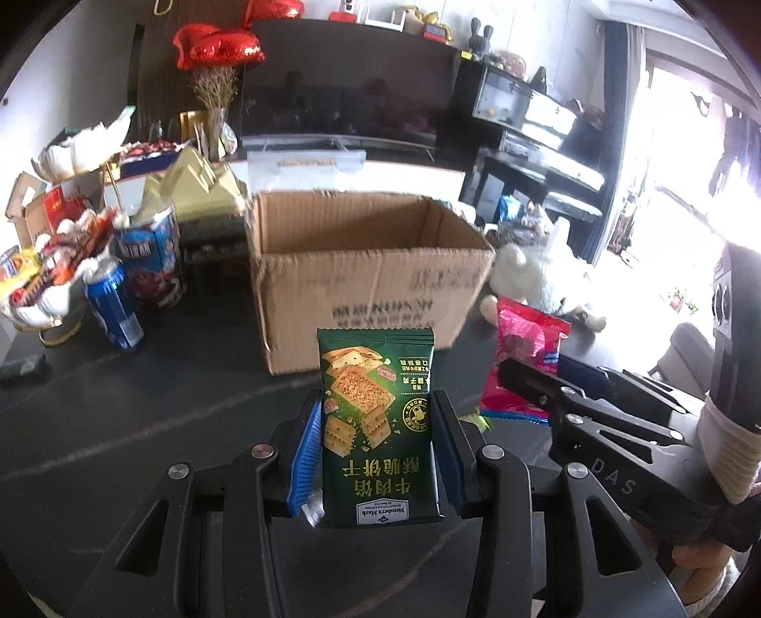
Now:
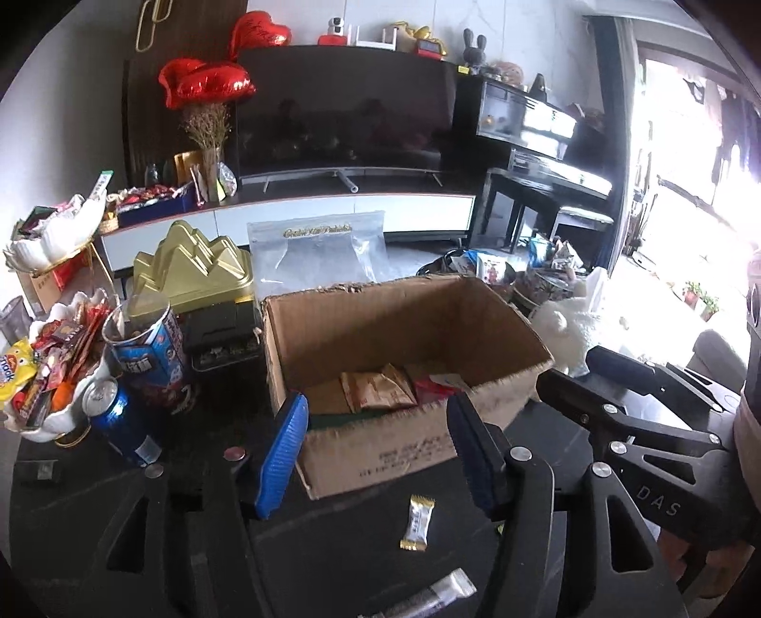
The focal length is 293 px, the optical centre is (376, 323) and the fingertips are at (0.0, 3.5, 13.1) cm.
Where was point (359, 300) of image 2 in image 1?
[333, 203]
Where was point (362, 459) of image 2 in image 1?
[317, 311]
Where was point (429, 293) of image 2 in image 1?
[394, 207]
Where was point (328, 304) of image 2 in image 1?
[307, 203]
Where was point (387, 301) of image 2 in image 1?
[357, 208]
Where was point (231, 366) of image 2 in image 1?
[219, 262]
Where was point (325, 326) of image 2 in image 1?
[302, 223]
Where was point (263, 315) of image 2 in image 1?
[252, 209]
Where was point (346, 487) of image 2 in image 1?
[304, 360]
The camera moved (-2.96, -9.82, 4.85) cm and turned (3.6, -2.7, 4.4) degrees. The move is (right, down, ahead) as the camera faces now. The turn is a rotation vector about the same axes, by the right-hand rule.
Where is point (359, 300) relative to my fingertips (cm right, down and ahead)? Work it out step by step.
Match in image 1: (333, 203)
Lens distortion: too large to triangulate
Depth by eye ≈ 29.8 cm
Right of the camera = (x - centre x) × depth / focal length = (359 - 376) × 29.8 / 293 = -1.7 cm
Down from the camera = (y - centre y) × depth / focal length = (300 - 323) × 29.8 / 293 = -2.3 cm
From the fingertips = (right, down, depth) - fingertips = (-1.7, -2.3, 29.8) - (0.0, 3.5, 13.1) = (-1.7, -5.8, 16.7) cm
Would the fingertips close on that exact spot? no
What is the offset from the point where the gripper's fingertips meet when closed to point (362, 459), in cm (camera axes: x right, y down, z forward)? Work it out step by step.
Match in image 1: (317, 311)
Lens distortion: too large to triangulate
Depth by eye ≈ 21.3 cm
Right of the camera ≈ -1.1 cm
Down from the camera ≈ 10.8 cm
From the fingertips = (right, down, depth) - fingertips = (-1.1, 10.8, 21.3) - (0.0, 3.5, 13.1) = (-1.1, 7.3, 8.2) cm
Would the fingertips close on that exact spot? no
